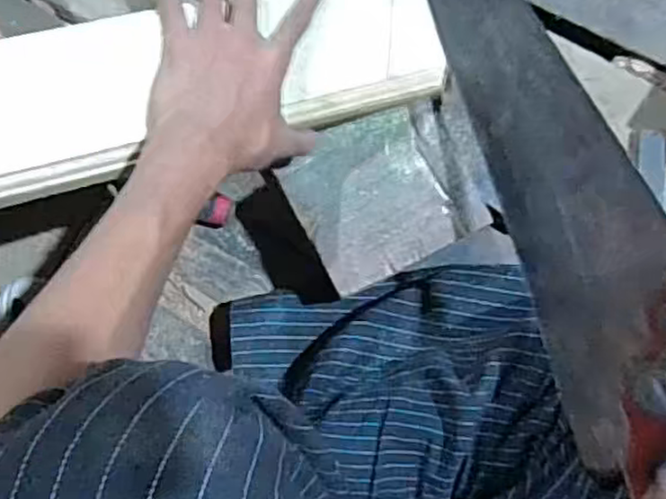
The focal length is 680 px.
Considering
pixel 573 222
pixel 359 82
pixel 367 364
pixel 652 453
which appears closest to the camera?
pixel 652 453

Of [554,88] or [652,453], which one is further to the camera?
[554,88]

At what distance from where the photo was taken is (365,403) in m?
0.512

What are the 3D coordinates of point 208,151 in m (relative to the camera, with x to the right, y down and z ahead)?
(-0.072, -0.056, 0.388)

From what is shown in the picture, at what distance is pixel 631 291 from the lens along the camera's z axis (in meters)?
0.396

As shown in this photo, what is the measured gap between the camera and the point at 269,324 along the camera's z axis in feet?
1.861

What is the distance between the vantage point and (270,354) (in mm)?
566

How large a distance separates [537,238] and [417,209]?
0.105 metres

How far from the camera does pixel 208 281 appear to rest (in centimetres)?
61.5

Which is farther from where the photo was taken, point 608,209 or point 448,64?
point 448,64

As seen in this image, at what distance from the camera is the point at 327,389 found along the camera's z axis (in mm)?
526

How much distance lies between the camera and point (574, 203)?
42.7cm

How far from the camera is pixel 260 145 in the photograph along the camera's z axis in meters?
0.426

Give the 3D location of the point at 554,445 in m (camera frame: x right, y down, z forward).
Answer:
(0.146, 0.131, 0.465)

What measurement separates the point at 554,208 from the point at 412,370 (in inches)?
6.53

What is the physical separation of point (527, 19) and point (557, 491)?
30.1 cm

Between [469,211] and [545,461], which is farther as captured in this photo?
[469,211]

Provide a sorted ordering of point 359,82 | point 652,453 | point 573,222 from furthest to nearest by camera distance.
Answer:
point 359,82 → point 573,222 → point 652,453

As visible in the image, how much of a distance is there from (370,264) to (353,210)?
1.70 inches

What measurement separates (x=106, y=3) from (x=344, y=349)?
0.397 meters

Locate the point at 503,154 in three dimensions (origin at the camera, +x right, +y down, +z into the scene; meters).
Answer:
(0.111, -0.062, 0.469)

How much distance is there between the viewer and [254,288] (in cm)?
61.4
